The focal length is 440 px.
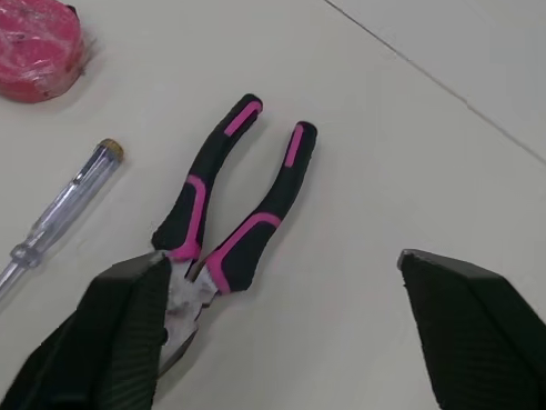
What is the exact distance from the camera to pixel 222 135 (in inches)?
8.27

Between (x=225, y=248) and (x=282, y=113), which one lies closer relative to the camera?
(x=225, y=248)

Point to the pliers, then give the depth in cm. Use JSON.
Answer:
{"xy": [251, 246], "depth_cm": 19.9}

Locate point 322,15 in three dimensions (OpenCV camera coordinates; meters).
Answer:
(0.029, -0.114, 0.267)

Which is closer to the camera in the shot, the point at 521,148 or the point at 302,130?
the point at 302,130

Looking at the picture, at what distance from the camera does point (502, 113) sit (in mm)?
264

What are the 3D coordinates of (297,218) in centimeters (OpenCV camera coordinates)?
(1.2, 0.7, 21.6)

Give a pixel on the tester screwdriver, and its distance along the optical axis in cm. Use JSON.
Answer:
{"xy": [22, 256], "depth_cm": 19.1}

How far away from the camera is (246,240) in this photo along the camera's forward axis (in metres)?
0.199

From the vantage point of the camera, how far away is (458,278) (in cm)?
7.8

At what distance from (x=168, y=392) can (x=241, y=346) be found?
3.7 centimetres

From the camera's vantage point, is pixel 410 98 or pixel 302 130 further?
pixel 410 98

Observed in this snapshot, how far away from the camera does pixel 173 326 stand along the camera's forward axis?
0.188 m

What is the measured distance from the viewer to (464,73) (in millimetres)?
269

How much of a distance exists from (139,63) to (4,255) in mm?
118

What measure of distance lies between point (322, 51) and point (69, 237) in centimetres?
17.1

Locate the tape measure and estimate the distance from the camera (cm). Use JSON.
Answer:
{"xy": [13, 39], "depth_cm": 21.3}

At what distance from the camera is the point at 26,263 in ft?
0.623

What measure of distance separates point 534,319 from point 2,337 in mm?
196

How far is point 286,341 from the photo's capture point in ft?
0.645
